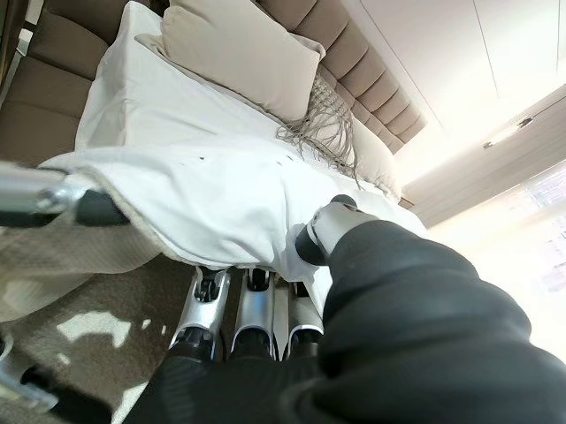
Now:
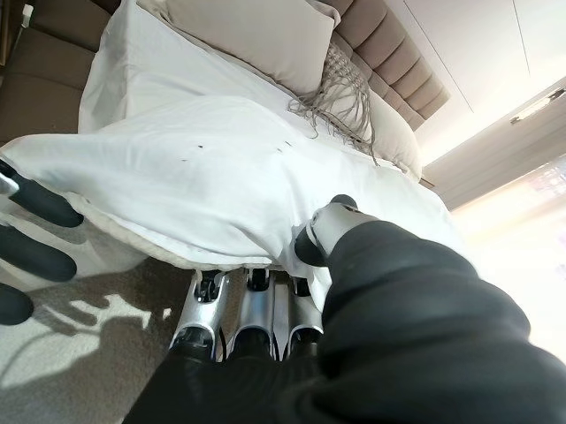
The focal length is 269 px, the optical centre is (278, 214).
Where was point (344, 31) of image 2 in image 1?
[328, 63]
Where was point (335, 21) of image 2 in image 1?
[320, 55]
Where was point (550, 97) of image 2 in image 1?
[519, 125]
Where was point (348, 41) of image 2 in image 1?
[333, 73]
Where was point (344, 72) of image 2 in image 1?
[328, 102]
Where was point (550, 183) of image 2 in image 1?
[522, 202]
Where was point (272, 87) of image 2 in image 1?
[262, 116]
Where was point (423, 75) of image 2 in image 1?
[402, 103]
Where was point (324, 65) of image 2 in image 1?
[310, 95]
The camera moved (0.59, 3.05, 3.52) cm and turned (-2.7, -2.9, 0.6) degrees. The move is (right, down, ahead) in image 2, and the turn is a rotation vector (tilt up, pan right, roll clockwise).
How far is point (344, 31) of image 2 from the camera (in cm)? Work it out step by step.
Match in image 1: (328, 63)
Lens distortion: small
Without the rotation = (328, 63) rotated by (2.7, 2.9, -0.6) degrees = (342, 43)
Parallax in y = 43 - 31 = 12 px
Pixels from centre = 43 - 214 = -171 px
Depth = (focal length × move down - pixels from centre × move ahead) / parallax = (269 × 3.05 - (-171) × 3.52) / 12 = (820.45 - (-601.92)) / 12 = 1422.37 / 12 = 118.5 cm
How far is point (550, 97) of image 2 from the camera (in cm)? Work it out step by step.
Match in image 1: (519, 125)
Lens distortion: small
Without the rotation = (519, 125) rotated by (2.7, 2.9, -0.6) degrees = (548, 103)
Parallax in y = 103 - 97 = 6 px, too small to triangulate
Estimated depth ≈ 185.5 cm
